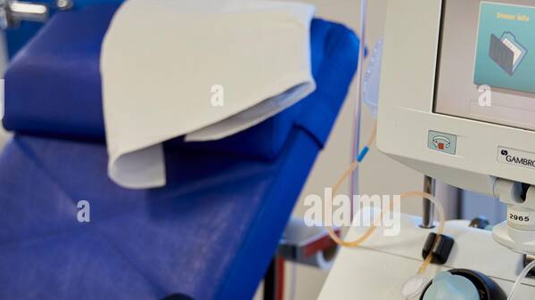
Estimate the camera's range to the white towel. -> 1.71 meters
